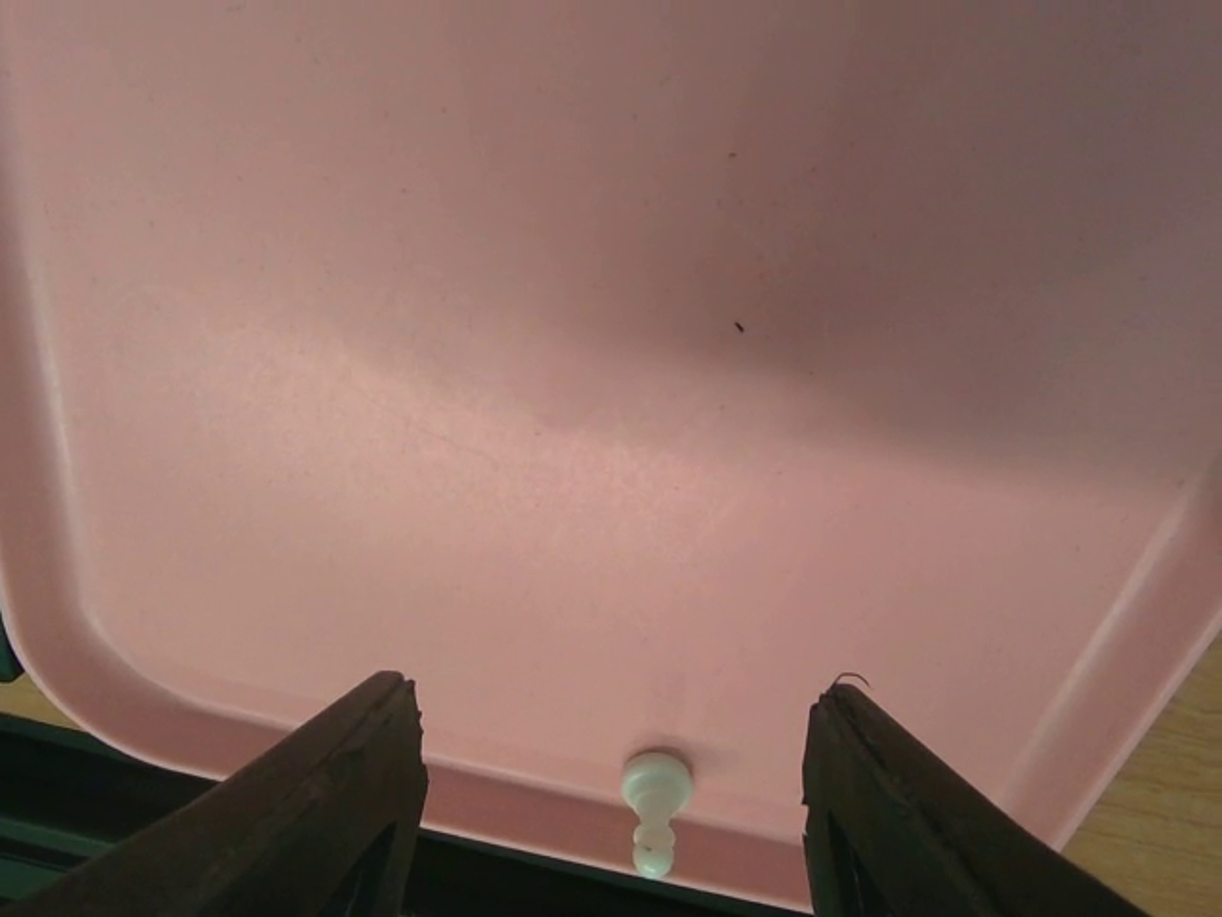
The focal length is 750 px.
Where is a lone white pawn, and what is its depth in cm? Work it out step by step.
Location: (653, 810)
Edges: (656, 751), (656, 879)
Span in the image = 879 - 751 = 128 px
True span ≈ 2.5 cm
Depth = focal length · true span / span in the image = 750 · 2.5 / 128 = 14.6 cm
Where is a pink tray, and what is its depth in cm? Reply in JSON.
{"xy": [573, 383], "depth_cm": 13.0}
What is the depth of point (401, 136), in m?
0.12
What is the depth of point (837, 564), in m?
0.14
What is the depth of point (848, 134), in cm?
10.9
